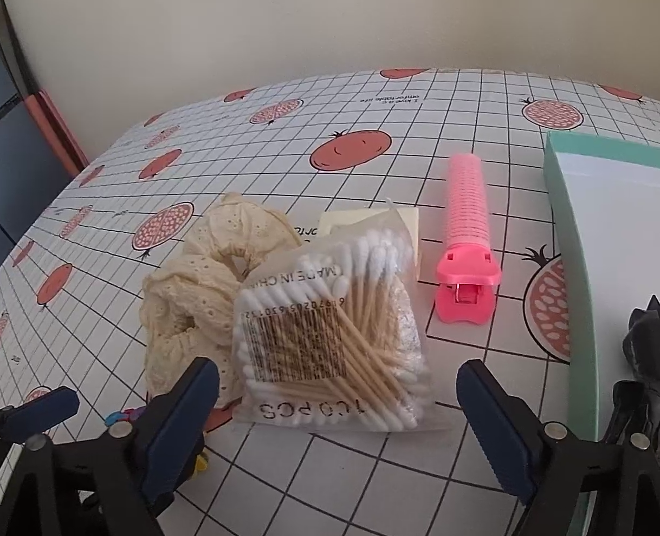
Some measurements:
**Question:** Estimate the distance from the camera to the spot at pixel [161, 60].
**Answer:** 0.577 m

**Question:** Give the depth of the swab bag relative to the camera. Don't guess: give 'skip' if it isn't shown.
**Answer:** 0.106 m

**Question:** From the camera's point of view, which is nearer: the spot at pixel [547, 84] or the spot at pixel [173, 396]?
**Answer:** the spot at pixel [173, 396]

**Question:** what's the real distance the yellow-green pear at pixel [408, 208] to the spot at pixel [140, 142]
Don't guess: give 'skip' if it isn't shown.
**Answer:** skip

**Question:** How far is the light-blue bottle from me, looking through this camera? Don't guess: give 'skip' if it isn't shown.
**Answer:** skip

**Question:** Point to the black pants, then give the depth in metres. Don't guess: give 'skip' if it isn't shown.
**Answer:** skip

